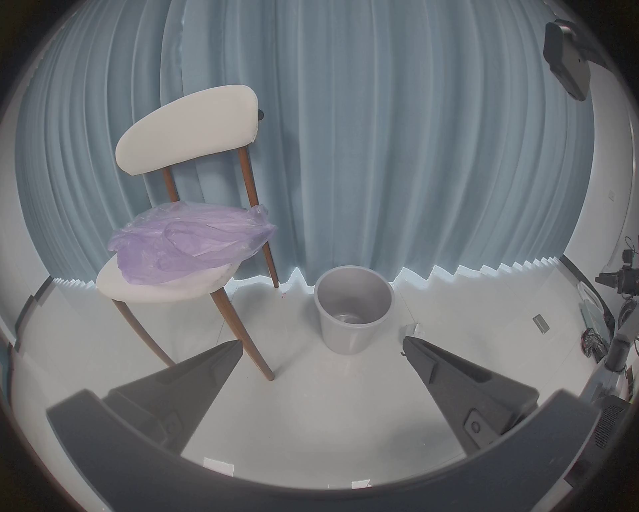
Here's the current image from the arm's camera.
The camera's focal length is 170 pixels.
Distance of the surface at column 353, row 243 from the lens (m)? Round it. That's 0.65 m.
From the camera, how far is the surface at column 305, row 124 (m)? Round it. The depth is 0.40 m.
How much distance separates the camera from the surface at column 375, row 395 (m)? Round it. The depth is 0.42 m.
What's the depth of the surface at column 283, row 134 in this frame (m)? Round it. It's roughly 0.47 m from the lens.
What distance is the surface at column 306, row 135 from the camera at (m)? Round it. That's 0.42 m.
